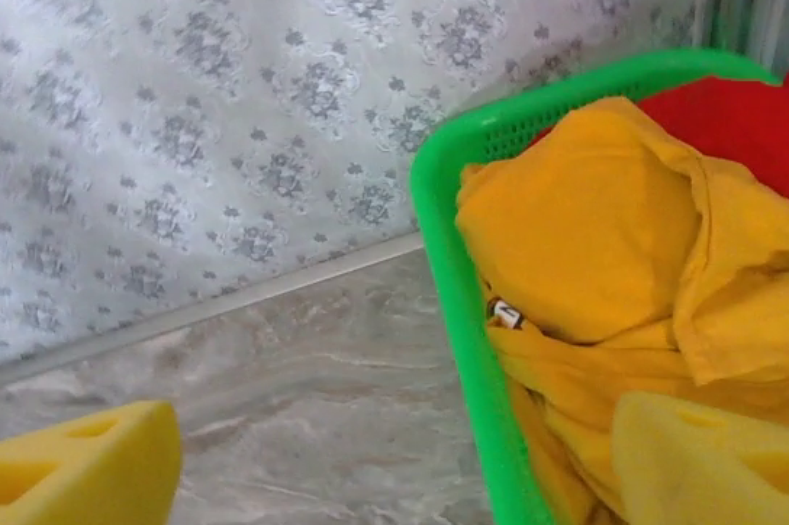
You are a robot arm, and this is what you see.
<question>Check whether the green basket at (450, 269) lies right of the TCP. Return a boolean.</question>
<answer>true</answer>
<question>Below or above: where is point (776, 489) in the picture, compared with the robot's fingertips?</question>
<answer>below</answer>
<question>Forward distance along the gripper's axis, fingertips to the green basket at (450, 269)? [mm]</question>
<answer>240 mm</answer>
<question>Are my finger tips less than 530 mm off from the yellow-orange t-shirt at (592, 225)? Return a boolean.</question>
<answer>true</answer>
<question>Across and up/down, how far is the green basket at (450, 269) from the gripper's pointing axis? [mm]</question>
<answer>38 mm to the right, 116 mm down</answer>
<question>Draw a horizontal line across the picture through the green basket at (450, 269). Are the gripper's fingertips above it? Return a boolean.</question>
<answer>false</answer>
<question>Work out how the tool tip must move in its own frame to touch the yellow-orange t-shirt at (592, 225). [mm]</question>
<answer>117 mm to the right, 77 mm down, 224 mm forward</answer>
